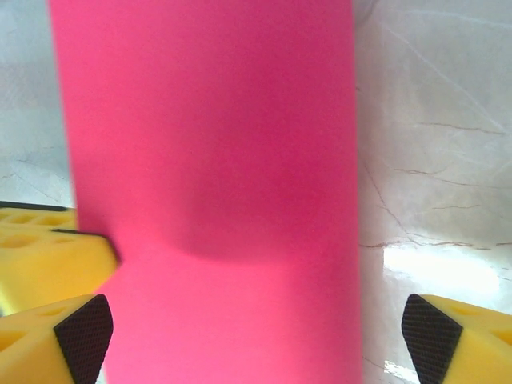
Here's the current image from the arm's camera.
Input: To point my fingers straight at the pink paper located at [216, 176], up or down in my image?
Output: I'd say up.
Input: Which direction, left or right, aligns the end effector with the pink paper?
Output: Left.
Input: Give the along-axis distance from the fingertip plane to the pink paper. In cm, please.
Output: Estimated 4.3 cm.
